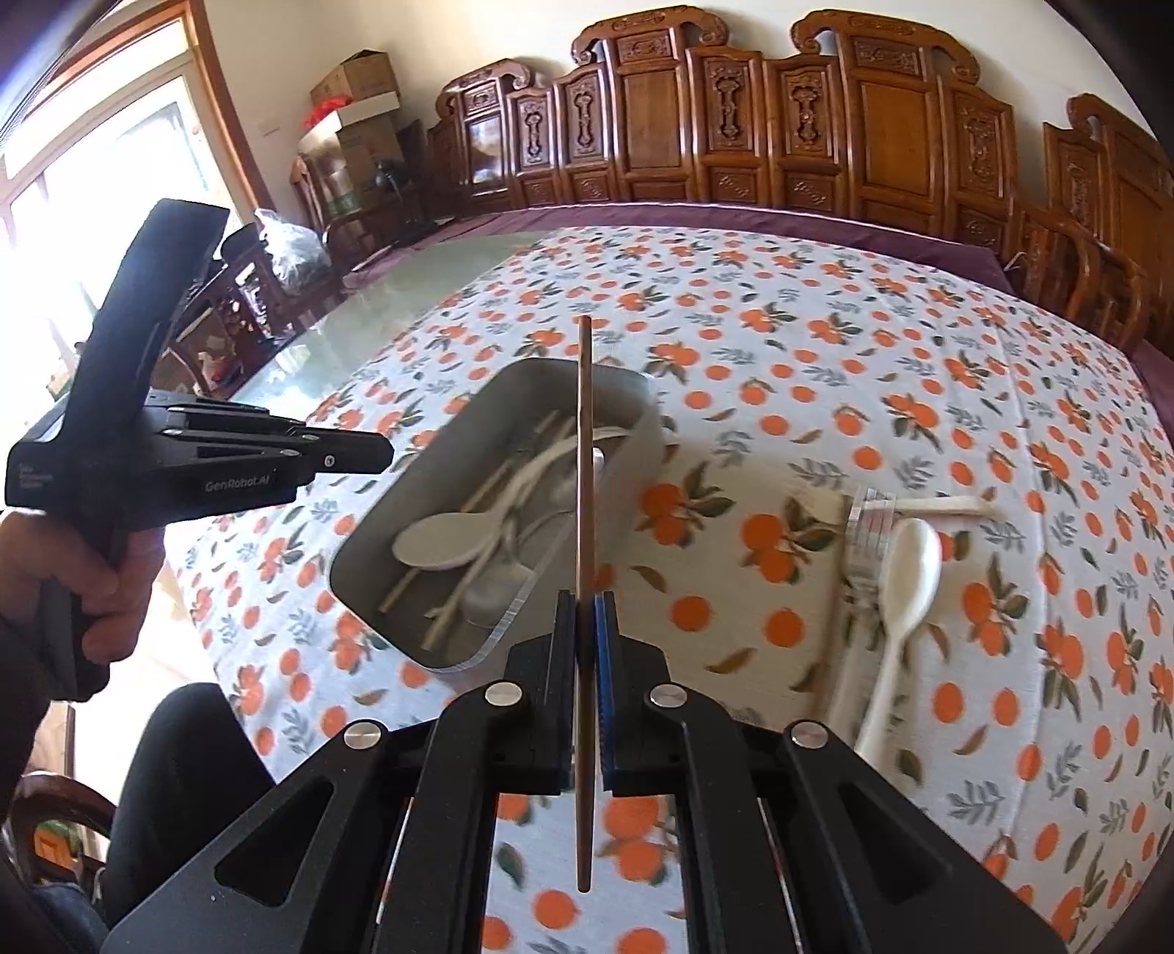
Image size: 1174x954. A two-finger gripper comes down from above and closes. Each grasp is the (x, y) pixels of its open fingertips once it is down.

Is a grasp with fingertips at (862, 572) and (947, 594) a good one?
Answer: Yes

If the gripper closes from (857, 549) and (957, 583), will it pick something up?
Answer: Yes

